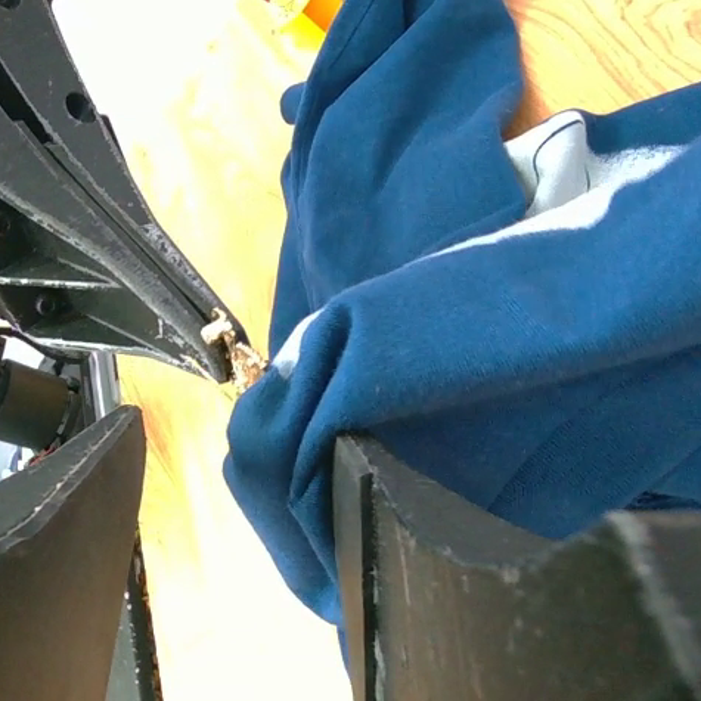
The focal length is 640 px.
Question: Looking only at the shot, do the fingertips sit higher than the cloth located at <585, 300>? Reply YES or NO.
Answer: NO

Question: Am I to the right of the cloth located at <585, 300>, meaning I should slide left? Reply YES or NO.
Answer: NO

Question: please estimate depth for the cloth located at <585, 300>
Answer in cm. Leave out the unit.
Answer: 12.1

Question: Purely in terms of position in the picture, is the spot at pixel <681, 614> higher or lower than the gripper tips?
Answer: lower

